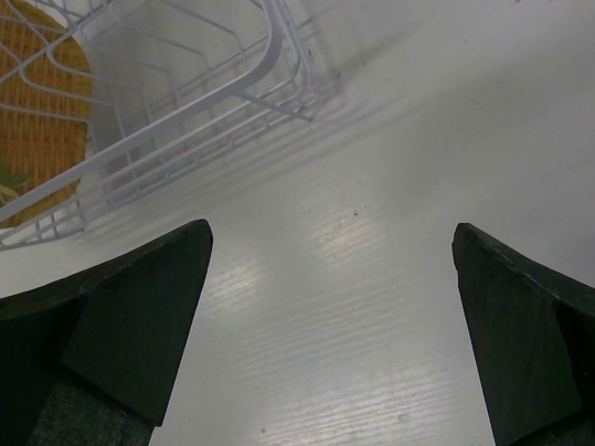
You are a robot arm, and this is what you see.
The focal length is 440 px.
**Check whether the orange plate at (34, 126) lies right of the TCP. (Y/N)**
N.

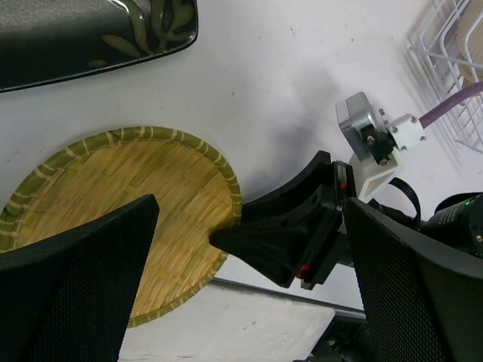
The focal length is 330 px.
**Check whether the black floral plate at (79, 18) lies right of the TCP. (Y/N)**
N.

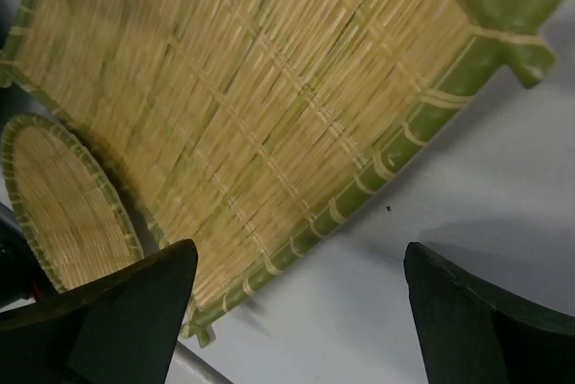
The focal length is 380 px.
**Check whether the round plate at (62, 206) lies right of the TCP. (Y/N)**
N.

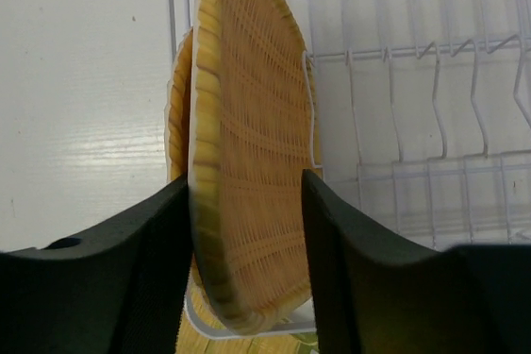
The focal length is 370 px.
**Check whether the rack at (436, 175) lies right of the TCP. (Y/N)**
Y.

